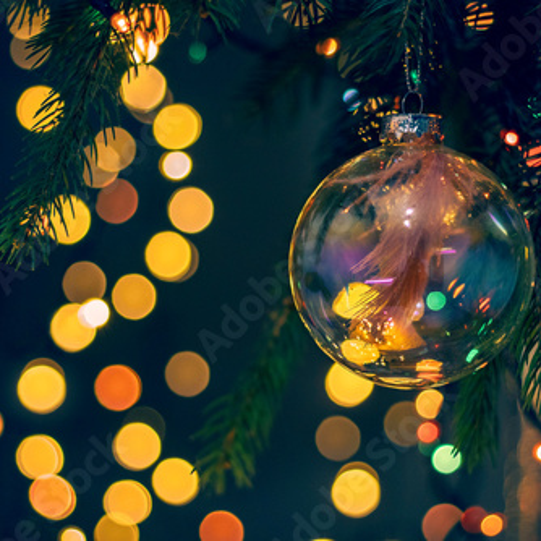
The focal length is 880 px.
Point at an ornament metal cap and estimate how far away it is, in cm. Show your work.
Position in the image: (410, 128)
Endpoints: (381, 130), (439, 128)
Span in pixels = sqrt((439 - 381)^2 + (130 - 128)^2) = 58 px
Physical span ≈ 2.0 cm
Depth = focal length * physical span / span in pixels = 880 * 2.0 / 58 = 30.3 cm
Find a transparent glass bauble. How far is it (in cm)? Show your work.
Position in the image: (410, 261)
Endpoints: (410, 115), (410, 387)
Span in pixels = 387 - 115 = 272 px
Physical span ≈ 8.6 cm
Depth = focal length * physical span / span in pixels = 880 * 8.6 / 272 = 27.8 cm
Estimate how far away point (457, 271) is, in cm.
27.3
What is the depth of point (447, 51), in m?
0.359
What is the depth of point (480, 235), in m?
0.274
